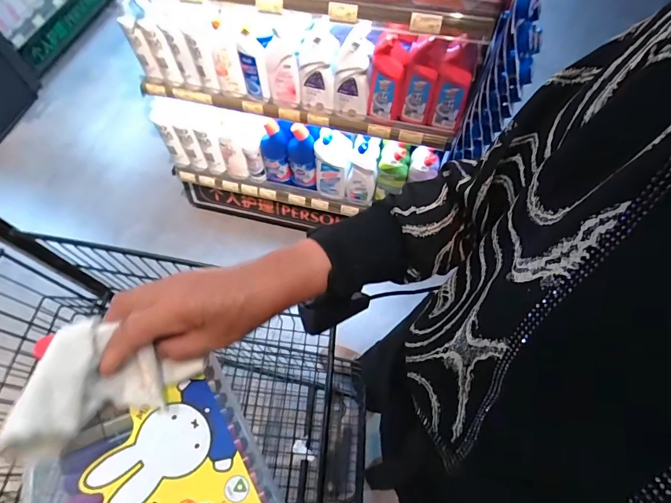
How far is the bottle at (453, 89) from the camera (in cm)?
97.4
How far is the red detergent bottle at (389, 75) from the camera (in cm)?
99.1
